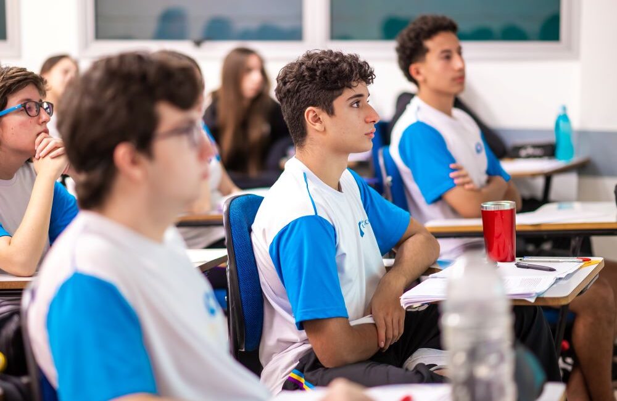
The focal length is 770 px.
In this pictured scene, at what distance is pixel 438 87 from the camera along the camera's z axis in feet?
10.9

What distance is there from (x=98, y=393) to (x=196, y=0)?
200 inches

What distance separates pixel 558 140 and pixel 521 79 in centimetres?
58

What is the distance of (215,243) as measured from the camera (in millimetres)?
3691

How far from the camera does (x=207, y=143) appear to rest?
3.82 feet

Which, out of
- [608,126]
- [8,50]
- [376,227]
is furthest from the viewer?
[8,50]

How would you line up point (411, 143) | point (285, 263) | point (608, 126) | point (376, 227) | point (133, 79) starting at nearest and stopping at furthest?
point (133, 79) → point (285, 263) → point (376, 227) → point (411, 143) → point (608, 126)

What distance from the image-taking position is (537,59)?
201 inches

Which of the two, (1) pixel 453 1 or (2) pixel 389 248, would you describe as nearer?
(2) pixel 389 248

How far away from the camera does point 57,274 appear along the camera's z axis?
41.8 inches

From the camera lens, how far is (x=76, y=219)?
114 cm

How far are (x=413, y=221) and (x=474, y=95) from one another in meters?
3.05

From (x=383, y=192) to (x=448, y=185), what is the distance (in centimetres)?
39

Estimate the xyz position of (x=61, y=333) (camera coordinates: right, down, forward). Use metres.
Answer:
(-0.33, 0.18, 1.02)

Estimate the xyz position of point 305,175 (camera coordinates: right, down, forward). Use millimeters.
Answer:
(-9, -65, 2002)

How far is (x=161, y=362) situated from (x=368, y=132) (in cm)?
119

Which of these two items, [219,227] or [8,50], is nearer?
[219,227]

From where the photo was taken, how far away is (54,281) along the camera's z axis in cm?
106

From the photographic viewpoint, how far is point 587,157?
4898 mm

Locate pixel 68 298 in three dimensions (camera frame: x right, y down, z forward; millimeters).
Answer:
(-318, 130, 1026)

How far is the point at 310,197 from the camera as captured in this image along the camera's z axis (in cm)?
192

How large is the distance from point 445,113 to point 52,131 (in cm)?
236
